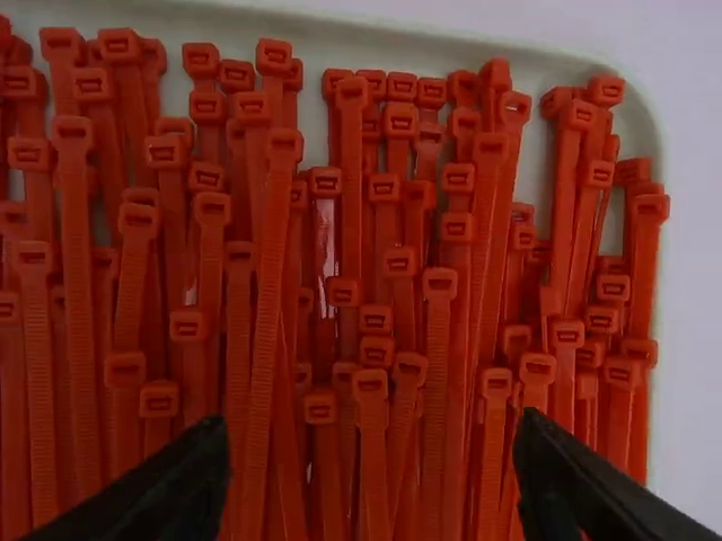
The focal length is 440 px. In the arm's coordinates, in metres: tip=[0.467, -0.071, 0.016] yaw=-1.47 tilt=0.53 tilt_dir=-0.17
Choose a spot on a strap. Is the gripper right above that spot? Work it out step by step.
Strap: pixel (121, 45)
Where the gripper would land: (359, 408)
Gap right in the picture ≈ -0.062 m
Gap up in the picture ≈ 0.095 m
Picture right, in the arm's axes = (cos(yaw), sin(yaw)) = (cos(-1.47), sin(-1.47)) = (0.101, -0.995)
Picture up, in the arm's axes = (-sin(yaw), cos(yaw)) = (0.995, 0.101)
Move = gap right × picture right + gap up × picture up = -0.062 × (0.101, -0.995) + 0.095 × (0.995, 0.101) = (0.088, 0.071) m
New position = tip + move = (0.467, -0.071) + (0.088, 0.071) = (0.555, 0.000) m
Length of the move = √(0.088² + 0.071²) = 0.113 m
Lined up (within 0.02 m)? 0.113 ≥ 0.02, so no
